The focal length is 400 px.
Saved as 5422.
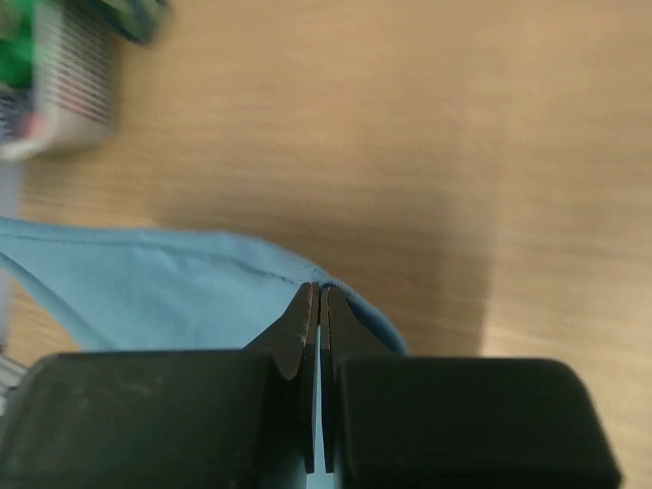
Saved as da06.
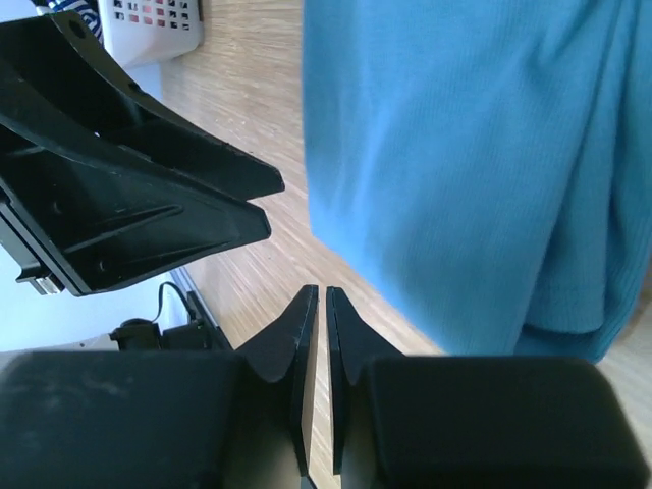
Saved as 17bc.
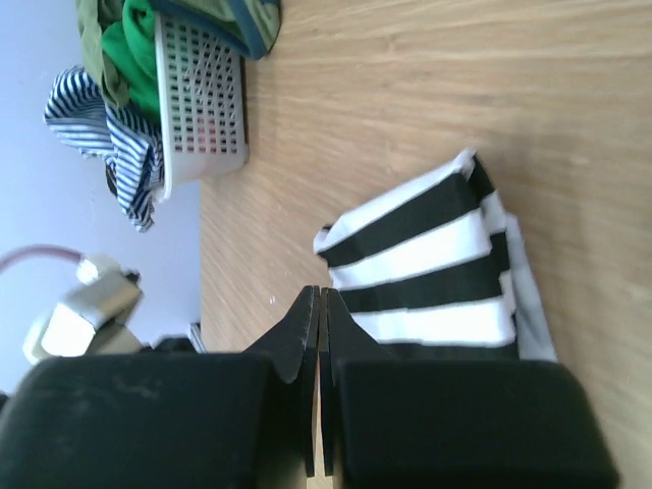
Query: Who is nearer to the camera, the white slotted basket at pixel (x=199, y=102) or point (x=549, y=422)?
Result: Point (x=549, y=422)
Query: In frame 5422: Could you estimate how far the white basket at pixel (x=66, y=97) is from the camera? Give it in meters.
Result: Approximately 0.463 m
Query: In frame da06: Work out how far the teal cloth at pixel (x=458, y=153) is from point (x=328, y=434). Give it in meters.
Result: Approximately 0.293 m
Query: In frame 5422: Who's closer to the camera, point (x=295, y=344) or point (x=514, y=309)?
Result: Point (x=295, y=344)
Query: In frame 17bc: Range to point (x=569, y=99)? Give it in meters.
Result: Approximately 0.168 m
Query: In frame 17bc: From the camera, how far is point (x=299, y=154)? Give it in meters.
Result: Approximately 0.380 m
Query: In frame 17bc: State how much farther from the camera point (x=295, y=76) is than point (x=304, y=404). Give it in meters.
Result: Approximately 0.307 m
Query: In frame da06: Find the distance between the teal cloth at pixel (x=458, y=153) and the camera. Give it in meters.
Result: Approximately 0.141 m
